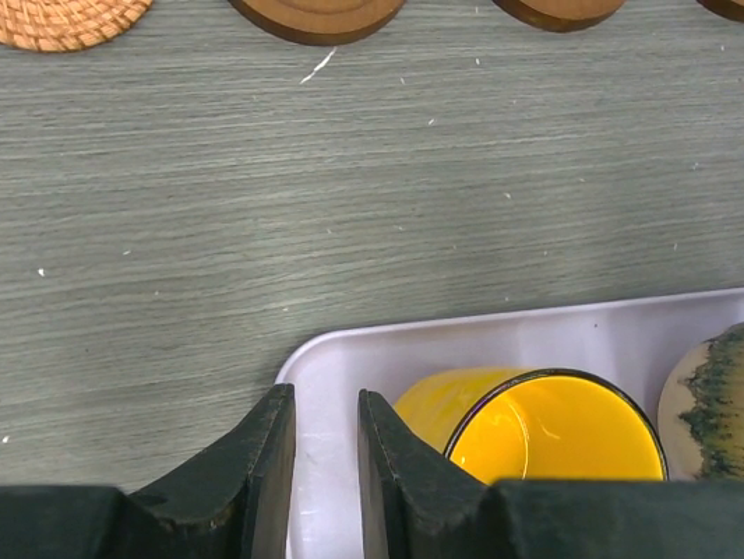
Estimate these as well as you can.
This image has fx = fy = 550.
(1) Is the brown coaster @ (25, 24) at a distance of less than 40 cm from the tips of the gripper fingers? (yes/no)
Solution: yes
